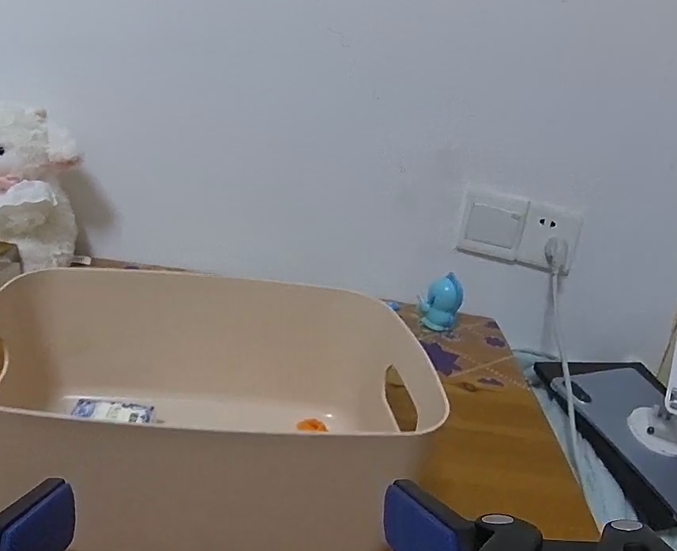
- camera range to the point at column 77, row 170: 74.9 centimetres.
- depth to the point at column 266, row 235: 79.1 centimetres.
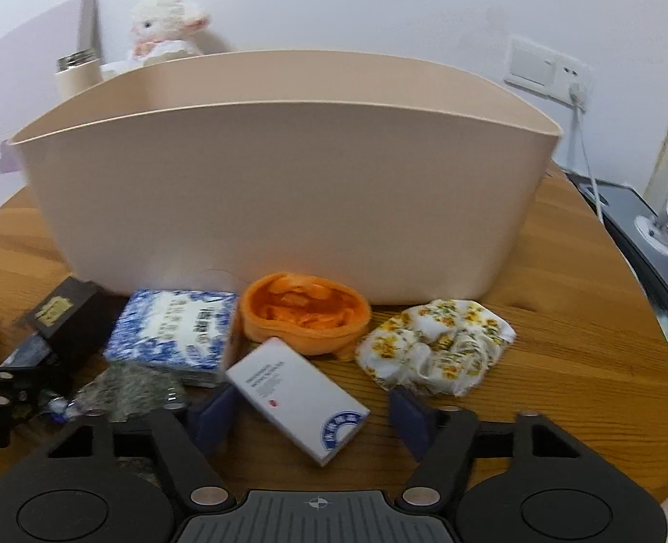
- camera range to the point at column 535, row 71: 48.6 centimetres.
- depth to the point at column 249, row 465: 13.4 centimetres.
